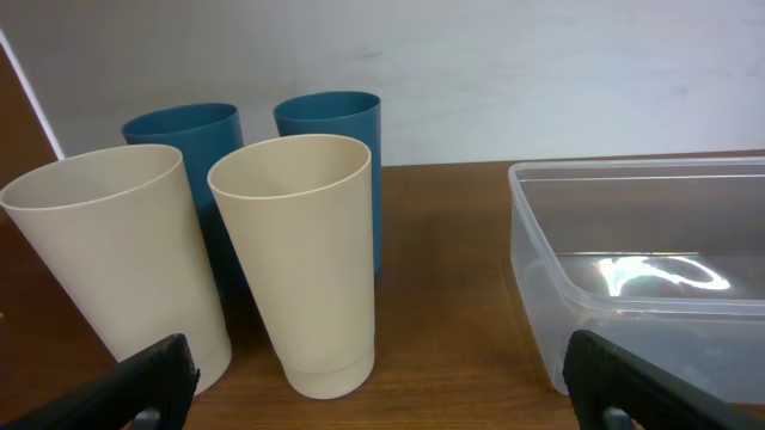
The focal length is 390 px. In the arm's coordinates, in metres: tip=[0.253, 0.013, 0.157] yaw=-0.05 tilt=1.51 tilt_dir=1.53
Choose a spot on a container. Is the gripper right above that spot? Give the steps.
Container: pixel (638, 244)
Spot straight below the gripper: below the picture
Gap right in the picture ≈ 0.245 m
Gap up in the picture ≈ 0.252 m
Picture right, in the arm's axes = (cos(yaw), sin(yaw)) = (cos(-0.05), sin(-0.05)) = (0.999, -0.050)
Picture up, in the arm's axes = (-sin(yaw), cos(yaw)) = (0.050, 0.999)
Move = gap right · picture right + gap up · picture up = 0.245 · (0.999, -0.050) + 0.252 · (0.050, 0.999) = (0.257, 0.239) m
Goal = tip + move = (0.253, 0.013) + (0.257, 0.239) = (0.510, 0.252) m
Distance to move = √(0.257² + 0.239²) = 0.351 m
Lined up (within 0.02 m)? 0.351 ≥ 0.02, so no
